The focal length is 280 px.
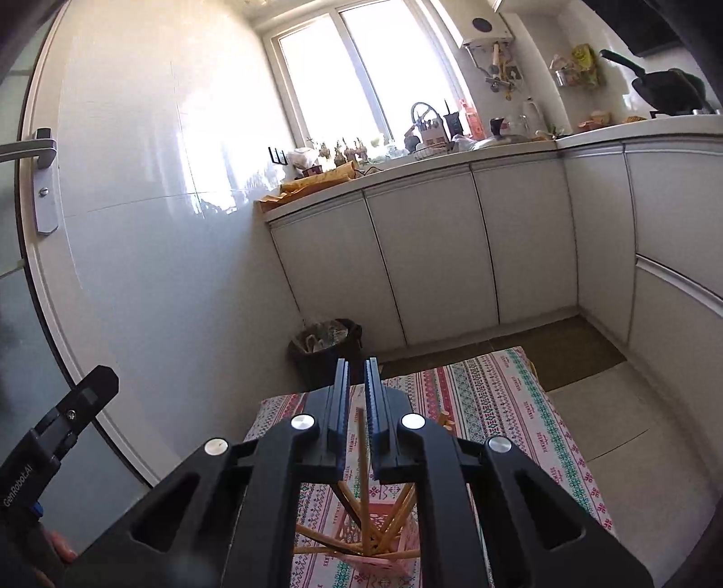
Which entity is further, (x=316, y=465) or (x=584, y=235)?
(x=584, y=235)

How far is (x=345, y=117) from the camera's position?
1422 mm

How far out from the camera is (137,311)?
43.5cm

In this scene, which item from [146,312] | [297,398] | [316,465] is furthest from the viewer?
[297,398]

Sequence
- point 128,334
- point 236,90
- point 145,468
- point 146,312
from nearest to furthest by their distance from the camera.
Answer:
point 145,468 < point 128,334 < point 146,312 < point 236,90

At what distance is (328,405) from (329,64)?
1.95 m

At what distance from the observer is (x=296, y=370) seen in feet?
3.30

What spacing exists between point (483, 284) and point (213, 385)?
957mm

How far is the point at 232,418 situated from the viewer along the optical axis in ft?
2.05

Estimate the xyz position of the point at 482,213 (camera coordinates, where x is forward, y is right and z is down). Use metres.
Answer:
(0.889, 0.450, -0.307)

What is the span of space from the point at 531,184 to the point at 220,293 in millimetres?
1099

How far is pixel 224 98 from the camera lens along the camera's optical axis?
2.703 ft

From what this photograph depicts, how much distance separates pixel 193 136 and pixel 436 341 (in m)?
1.17

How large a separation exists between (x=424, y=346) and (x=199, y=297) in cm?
86.4

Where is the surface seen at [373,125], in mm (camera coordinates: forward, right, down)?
(1412, 105, -1030)

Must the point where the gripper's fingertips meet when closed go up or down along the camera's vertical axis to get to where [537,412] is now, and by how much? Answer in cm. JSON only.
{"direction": "down", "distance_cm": 14.7}

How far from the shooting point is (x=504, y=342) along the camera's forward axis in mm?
1027

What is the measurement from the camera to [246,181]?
3.075 ft

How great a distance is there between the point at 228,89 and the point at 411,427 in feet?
4.44

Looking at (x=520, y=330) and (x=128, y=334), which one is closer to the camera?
(x=128, y=334)

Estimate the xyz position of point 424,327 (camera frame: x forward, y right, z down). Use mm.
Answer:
(1085, 272, 109)

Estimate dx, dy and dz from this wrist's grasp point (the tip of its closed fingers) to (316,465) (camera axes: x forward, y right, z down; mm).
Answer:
(-65, -12, 8)

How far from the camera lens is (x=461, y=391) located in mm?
478

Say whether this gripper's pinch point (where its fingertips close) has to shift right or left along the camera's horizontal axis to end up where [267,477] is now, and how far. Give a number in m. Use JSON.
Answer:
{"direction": "left", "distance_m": 0.023}

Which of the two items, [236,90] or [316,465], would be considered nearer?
[316,465]

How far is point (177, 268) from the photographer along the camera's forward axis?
0.57 metres

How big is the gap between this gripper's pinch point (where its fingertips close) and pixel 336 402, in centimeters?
3.9
